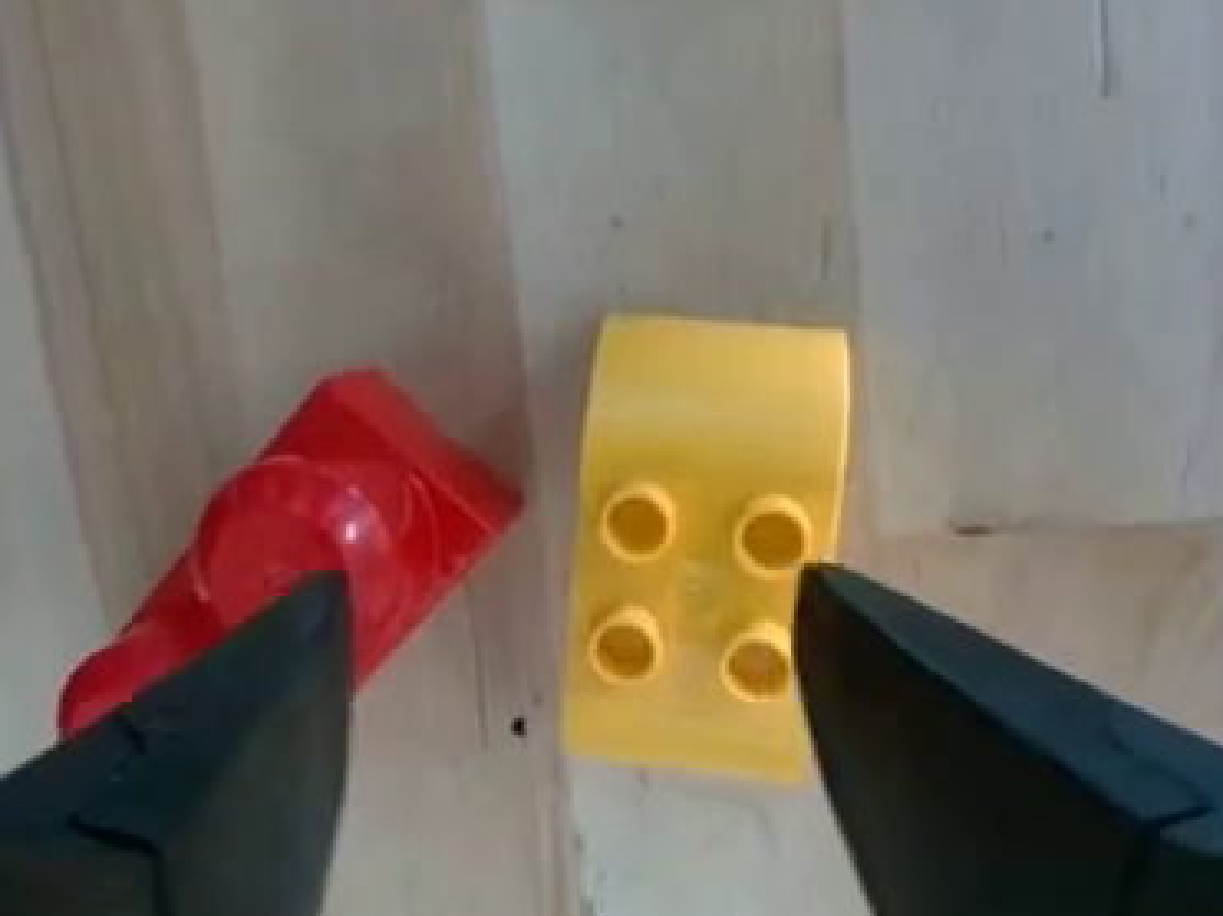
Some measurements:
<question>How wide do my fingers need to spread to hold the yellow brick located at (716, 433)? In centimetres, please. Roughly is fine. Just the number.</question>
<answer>3</answer>
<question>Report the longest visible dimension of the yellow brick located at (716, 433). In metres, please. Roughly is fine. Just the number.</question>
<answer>0.06</answer>
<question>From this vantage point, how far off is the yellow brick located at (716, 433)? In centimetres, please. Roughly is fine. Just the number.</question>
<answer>13</answer>
